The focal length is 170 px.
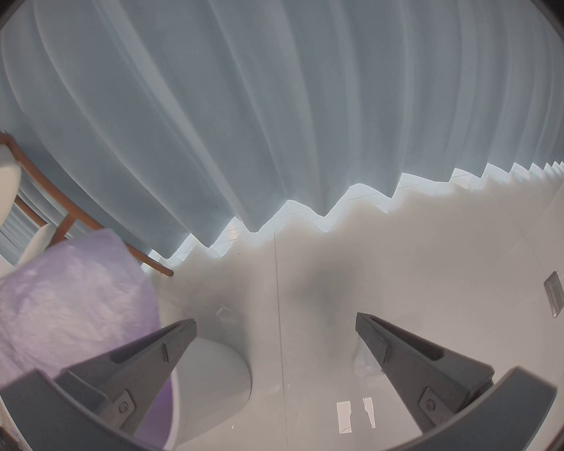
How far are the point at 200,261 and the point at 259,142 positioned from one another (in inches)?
16.70

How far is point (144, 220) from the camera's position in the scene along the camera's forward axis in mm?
457

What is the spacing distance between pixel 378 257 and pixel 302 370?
0.30 m

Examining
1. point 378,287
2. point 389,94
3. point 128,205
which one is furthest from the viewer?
point 128,205

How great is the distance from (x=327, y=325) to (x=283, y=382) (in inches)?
5.94

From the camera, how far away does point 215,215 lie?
505mm

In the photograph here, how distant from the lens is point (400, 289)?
31.2cm

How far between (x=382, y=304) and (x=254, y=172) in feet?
1.34

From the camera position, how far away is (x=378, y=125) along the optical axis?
322 mm

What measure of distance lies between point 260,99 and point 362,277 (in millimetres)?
429

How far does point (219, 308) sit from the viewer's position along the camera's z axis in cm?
42.4

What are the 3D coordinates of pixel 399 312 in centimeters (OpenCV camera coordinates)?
(24.0, 17.2, 28.7)

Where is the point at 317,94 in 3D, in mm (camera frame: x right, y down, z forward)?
(60, -221, 251)

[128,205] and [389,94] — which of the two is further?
[128,205]

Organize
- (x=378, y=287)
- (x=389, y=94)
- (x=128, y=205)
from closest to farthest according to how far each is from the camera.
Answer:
(x=389, y=94) → (x=378, y=287) → (x=128, y=205)

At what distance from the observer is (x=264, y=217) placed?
0.49 metres

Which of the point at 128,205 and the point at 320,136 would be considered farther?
the point at 128,205

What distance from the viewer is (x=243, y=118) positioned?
320 millimetres

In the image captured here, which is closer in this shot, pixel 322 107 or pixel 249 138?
pixel 322 107

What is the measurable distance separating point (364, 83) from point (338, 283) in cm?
42.6

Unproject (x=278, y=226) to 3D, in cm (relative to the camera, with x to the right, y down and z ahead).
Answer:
(-1.1, 0.3, 52.7)

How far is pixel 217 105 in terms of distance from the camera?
0.28 metres

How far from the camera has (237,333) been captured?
366mm
